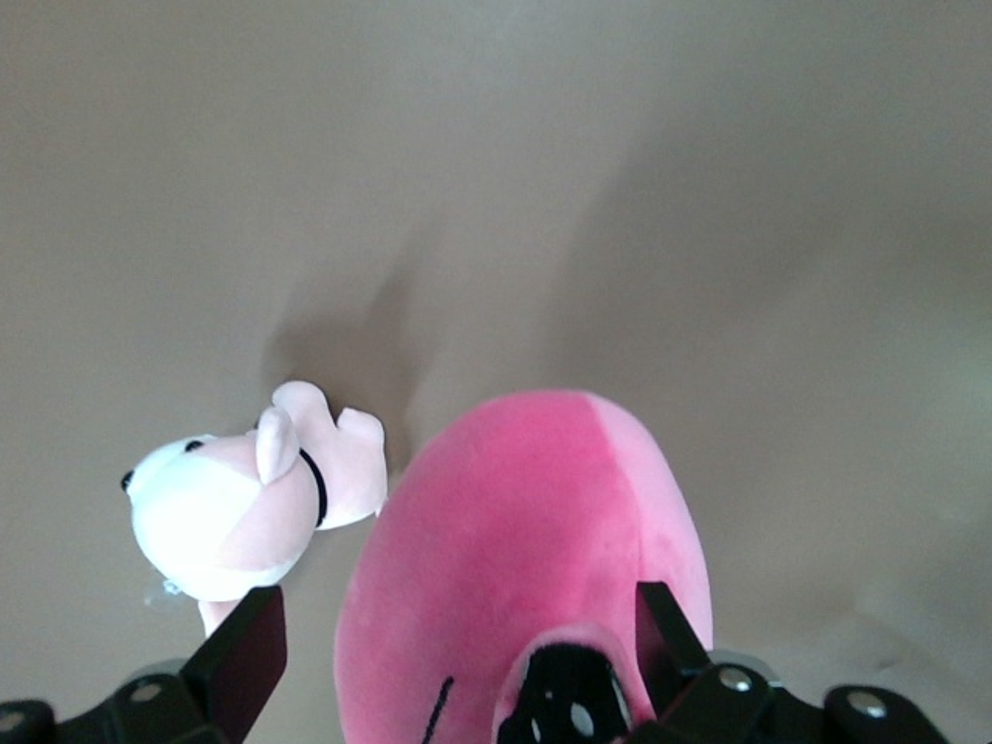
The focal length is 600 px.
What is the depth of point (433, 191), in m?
0.440
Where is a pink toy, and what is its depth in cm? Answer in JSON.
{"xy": [487, 623], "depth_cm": 19.4}
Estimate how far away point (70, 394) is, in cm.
49.2
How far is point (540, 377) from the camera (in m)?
0.490
